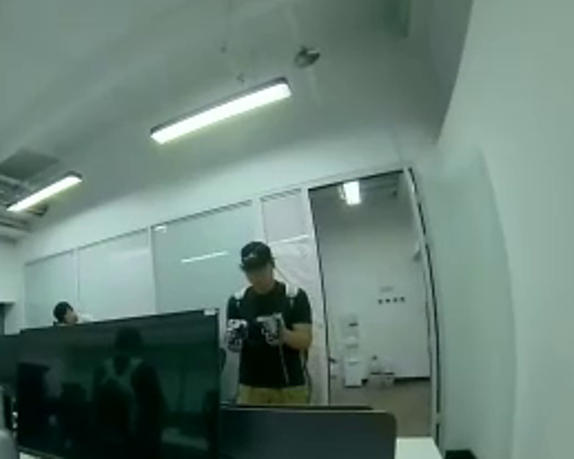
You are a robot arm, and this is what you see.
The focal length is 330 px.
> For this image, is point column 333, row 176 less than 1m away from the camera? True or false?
False
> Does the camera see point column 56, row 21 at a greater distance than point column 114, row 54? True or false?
False
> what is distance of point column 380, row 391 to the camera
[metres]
Roughly 3.02m
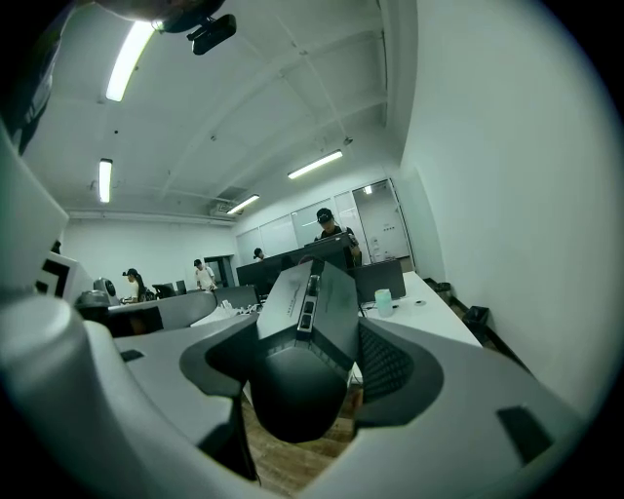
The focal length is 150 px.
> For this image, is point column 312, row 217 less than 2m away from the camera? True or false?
False
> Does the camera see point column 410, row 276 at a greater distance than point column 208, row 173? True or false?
False
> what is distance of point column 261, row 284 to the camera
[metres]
Roughly 1.49m
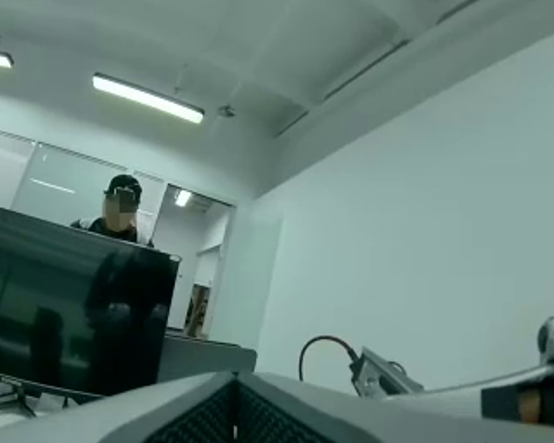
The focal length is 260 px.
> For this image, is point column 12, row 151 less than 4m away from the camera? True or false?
True
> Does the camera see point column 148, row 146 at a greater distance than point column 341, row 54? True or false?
True
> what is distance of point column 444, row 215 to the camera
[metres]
Roughly 1.29m
